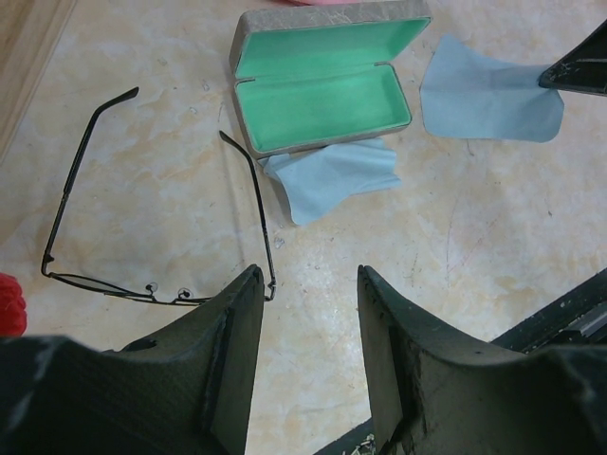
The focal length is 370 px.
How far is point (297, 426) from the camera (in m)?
0.29
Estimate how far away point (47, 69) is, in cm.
27.4
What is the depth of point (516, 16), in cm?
45.3
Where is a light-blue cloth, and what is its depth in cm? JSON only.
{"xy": [477, 97], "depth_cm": 40.0}
